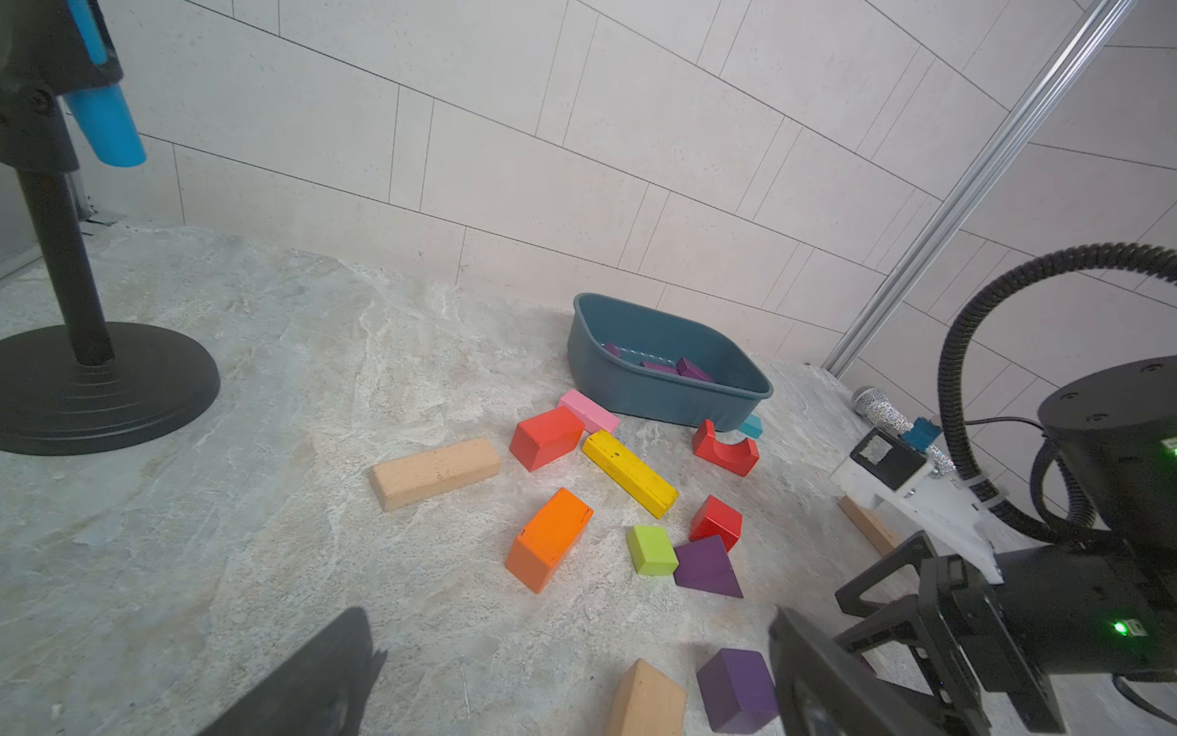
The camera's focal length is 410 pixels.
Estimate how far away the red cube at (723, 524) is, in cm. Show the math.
Real size ≈ 4.1 cm
Endpoints: (694, 516), (742, 530)
Size in the image = √((742 - 694)² + (530 - 516)²) = 50 px
Distance from the camera = focal length · real size / size in the image = 410 · 4.1 / 50 = 33.6 cm
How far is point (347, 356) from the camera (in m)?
0.391
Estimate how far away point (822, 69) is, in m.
0.614
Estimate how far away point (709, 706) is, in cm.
24.9
